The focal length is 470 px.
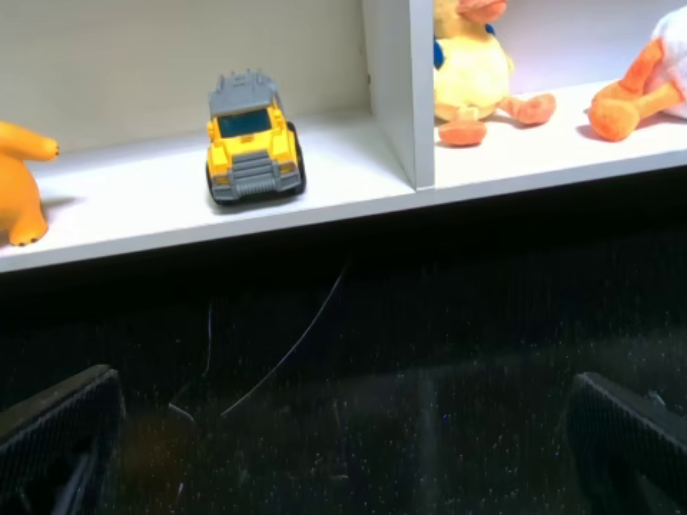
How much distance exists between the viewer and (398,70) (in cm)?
29.3

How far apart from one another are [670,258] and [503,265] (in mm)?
125

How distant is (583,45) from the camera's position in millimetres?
413

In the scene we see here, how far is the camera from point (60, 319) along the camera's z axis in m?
0.38

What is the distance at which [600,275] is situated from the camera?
0.37 m

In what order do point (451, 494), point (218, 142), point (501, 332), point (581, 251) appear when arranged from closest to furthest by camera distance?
point (451, 494) < point (218, 142) < point (501, 332) < point (581, 251)

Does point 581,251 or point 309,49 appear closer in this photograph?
point 581,251

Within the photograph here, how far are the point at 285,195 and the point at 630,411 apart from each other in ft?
0.83

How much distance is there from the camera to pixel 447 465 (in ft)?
0.81

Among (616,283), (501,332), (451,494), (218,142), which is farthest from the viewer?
(616,283)

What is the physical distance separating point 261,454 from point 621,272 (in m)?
0.30

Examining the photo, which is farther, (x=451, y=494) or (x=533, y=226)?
(x=533, y=226)

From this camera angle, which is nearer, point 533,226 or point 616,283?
point 616,283

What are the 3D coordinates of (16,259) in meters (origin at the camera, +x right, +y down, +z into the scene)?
(-0.214, 0.001, 0.289)

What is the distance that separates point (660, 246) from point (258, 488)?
14.20 inches

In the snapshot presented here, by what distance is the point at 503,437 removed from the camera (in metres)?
0.26

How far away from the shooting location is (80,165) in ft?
1.35

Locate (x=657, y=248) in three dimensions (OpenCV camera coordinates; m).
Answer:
(0.253, -0.007, 0.389)

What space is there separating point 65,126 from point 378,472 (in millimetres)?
424

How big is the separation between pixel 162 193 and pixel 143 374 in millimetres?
132

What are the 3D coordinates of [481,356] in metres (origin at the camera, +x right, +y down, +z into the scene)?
(0.089, 0.065, 0.307)

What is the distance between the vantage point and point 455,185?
29.8 centimetres

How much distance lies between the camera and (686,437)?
2.83 inches
